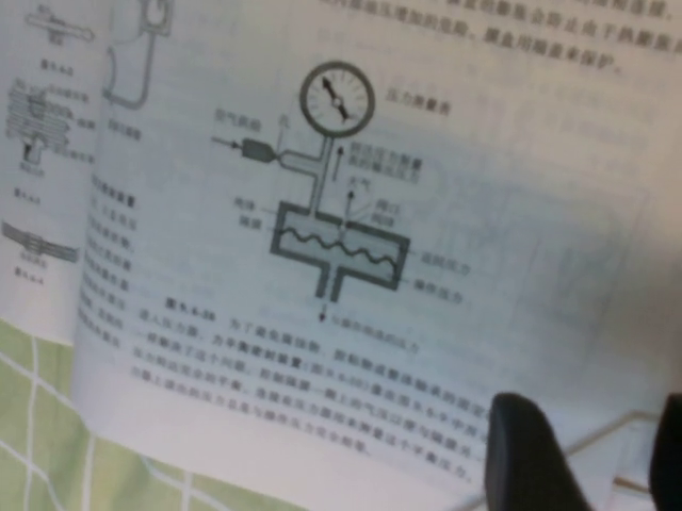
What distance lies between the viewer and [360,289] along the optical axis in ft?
0.475

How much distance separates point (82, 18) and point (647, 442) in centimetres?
18.0

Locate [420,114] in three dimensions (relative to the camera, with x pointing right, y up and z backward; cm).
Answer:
(1.7, 3.2, -13.4)

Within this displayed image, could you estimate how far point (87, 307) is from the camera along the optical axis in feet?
0.597

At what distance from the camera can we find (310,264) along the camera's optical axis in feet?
0.484

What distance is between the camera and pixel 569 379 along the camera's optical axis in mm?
136

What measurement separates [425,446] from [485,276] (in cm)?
4.3

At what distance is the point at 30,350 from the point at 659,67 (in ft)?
0.813

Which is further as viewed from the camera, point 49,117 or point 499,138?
point 49,117

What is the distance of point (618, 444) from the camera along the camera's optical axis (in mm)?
134

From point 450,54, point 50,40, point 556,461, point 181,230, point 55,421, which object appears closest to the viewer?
point 556,461

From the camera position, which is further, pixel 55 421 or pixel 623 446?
pixel 55 421

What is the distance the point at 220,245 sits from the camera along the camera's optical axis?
15.5 cm

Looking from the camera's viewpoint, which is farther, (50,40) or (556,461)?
(50,40)

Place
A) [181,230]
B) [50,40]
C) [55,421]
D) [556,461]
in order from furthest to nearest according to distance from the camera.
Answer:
[55,421] > [50,40] > [181,230] > [556,461]

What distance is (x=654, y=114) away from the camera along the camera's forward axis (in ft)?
0.397

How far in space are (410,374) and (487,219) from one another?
0.039 metres

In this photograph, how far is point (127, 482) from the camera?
0.241 m

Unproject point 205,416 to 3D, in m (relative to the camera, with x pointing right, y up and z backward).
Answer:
(-0.035, -0.038, -0.168)

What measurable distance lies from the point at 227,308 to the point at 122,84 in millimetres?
62

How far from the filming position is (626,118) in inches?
4.84

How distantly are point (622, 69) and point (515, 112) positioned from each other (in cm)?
2.0

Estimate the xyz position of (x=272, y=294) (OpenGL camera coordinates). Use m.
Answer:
(-0.016, -0.006, -0.152)
